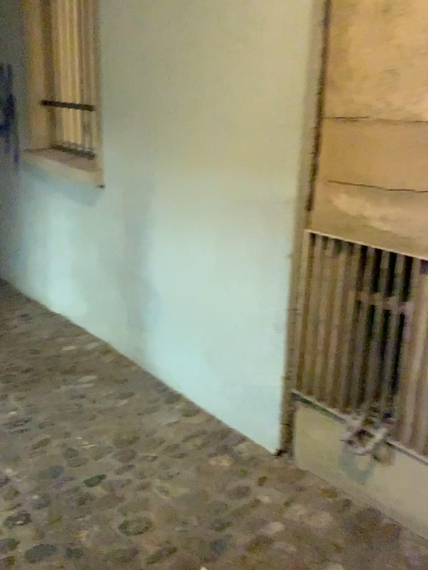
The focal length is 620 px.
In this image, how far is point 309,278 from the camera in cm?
216

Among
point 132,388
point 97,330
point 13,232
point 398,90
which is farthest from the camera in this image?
point 13,232

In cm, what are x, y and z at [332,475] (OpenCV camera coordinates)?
(42, 67, 221)

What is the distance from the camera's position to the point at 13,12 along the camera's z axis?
4.33 meters

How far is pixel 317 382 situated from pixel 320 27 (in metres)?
1.20

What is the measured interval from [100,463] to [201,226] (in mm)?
1044

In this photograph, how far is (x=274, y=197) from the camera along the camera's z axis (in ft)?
7.14

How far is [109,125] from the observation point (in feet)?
10.7

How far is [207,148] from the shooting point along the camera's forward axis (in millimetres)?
2491

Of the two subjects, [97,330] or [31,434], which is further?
[97,330]

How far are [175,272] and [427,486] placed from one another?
1425 millimetres

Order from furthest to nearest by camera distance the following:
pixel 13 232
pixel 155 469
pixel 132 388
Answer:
1. pixel 13 232
2. pixel 132 388
3. pixel 155 469

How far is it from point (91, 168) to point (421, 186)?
2.26 m

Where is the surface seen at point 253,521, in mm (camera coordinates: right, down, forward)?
(130, 773, 2038)

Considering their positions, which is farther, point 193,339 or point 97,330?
point 97,330

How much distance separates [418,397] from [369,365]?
0.22 metres

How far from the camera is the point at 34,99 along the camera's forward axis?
4343 millimetres

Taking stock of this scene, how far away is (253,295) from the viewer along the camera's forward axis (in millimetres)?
2373

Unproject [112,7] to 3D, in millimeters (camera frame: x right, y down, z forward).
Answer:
(-511, -1399, 3046)

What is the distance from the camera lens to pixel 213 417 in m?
2.73

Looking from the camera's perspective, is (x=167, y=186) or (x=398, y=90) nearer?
(x=398, y=90)

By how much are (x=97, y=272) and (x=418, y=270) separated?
7.38ft

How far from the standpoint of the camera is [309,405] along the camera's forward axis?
7.44ft
